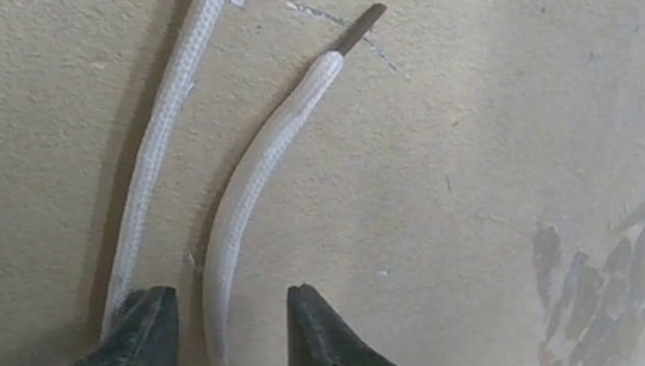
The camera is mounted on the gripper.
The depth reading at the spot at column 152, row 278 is fifteen centimetres.
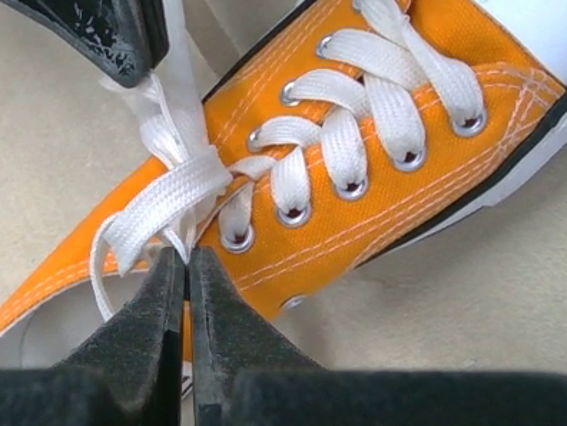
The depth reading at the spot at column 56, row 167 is twenty-six centimetres.
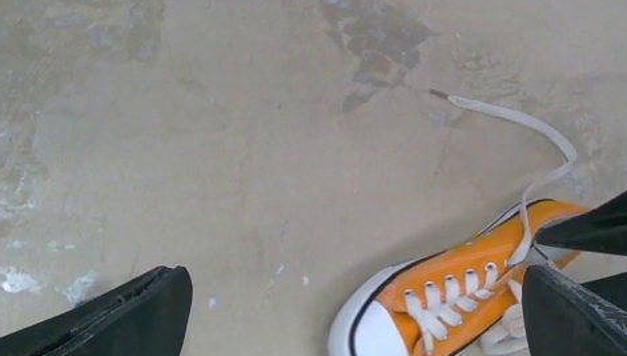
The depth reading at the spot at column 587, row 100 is fifty-five centimetres.
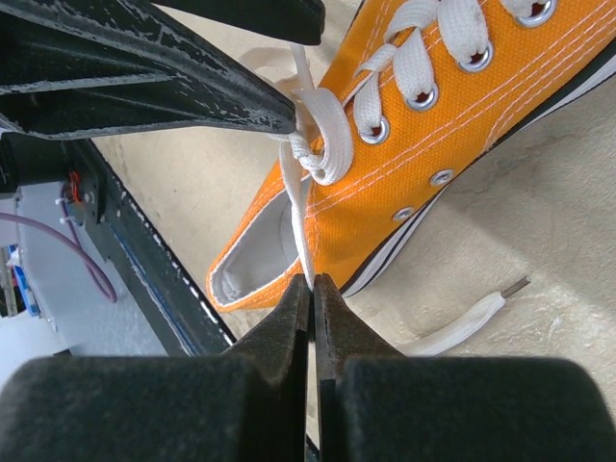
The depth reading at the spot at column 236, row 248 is nineteen centimetres.
